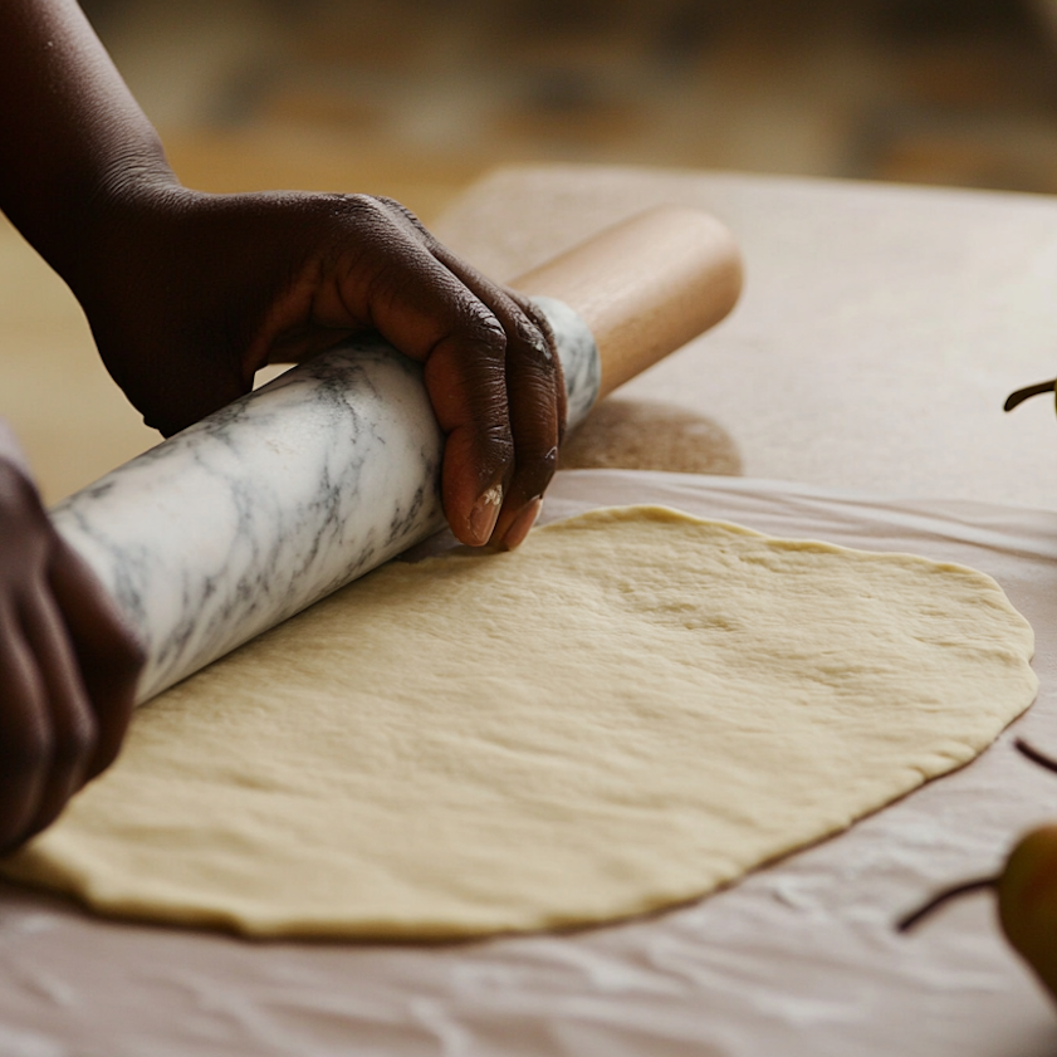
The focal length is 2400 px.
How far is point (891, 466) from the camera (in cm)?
85.9
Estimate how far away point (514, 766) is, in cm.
63.7
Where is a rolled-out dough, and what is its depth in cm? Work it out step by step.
Position in the image: (543, 733)
Endpoints: (8, 861), (1026, 627)
Size in the image = √((1026 - 8)² + (861 - 627)²) = 1045 px
Real size ≈ 28.4 cm
Distance = focal length × real size / size in the image = 2400 × 28.4 / 1045 = 65.2 cm
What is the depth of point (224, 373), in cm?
78.3
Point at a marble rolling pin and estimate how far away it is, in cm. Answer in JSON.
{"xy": [221, 532], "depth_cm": 67.0}
